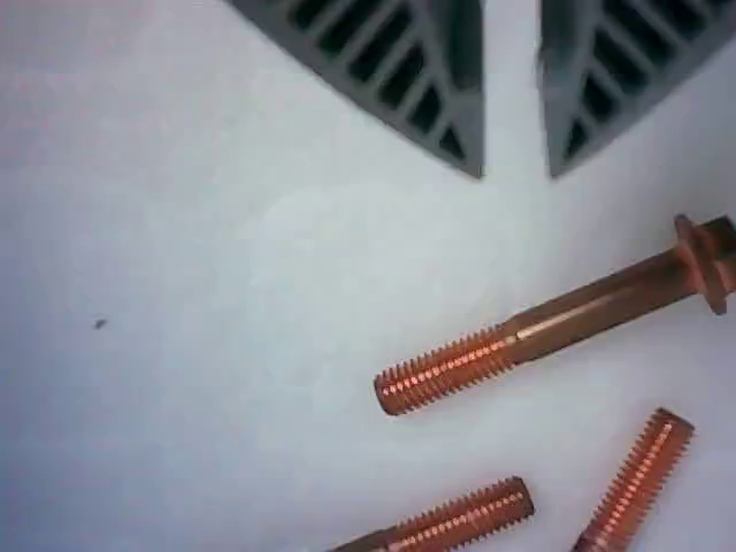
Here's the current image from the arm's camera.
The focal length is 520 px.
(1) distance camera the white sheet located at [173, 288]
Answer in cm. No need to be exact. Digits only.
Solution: 23
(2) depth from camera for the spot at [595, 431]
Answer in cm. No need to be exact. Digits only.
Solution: 23
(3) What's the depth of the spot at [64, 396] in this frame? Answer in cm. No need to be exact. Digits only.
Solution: 23
